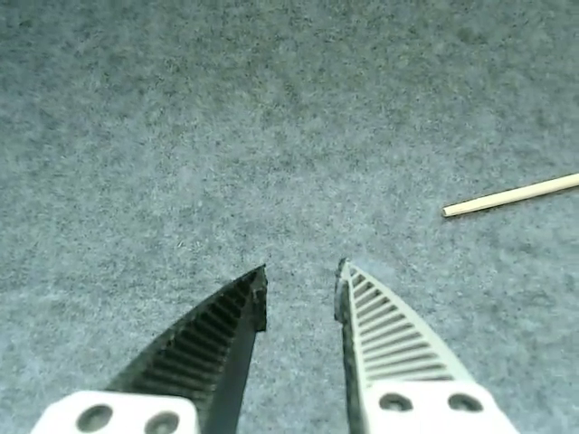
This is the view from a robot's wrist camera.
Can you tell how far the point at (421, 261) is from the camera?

It's 19.0cm away.

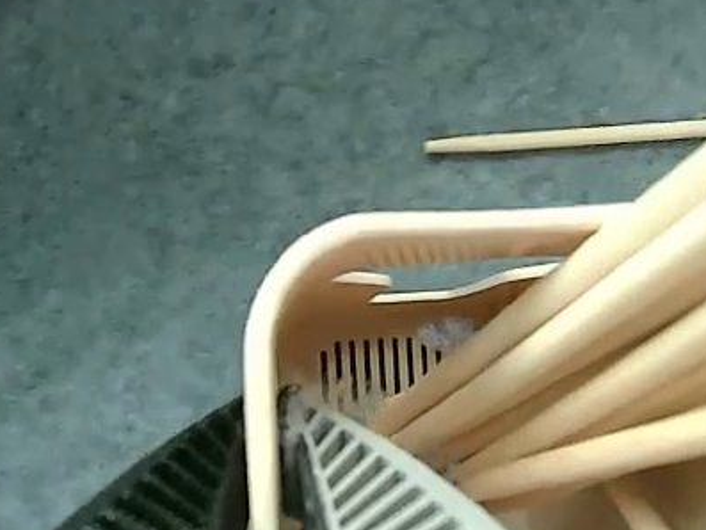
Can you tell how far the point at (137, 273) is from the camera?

It's 27.4cm away.

